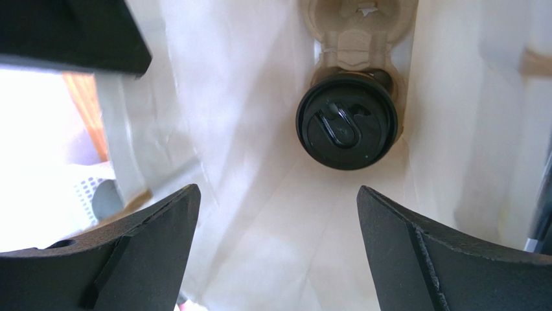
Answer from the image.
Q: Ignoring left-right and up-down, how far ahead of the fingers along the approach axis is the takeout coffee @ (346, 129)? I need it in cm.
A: 9.3
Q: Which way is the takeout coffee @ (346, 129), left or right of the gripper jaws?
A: right
